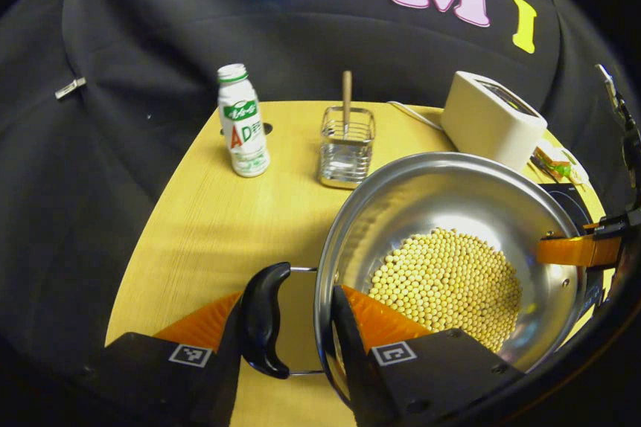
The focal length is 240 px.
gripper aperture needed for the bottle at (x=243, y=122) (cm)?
Approximately 6.0 cm.
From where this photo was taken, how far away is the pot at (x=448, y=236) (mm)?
It's 202 mm away.
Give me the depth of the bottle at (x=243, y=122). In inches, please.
Estimated at 12.8 in.
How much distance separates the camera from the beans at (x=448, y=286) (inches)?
Estimated at 6.4 in.
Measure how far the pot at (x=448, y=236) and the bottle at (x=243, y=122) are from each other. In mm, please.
That's roughly 307 mm.
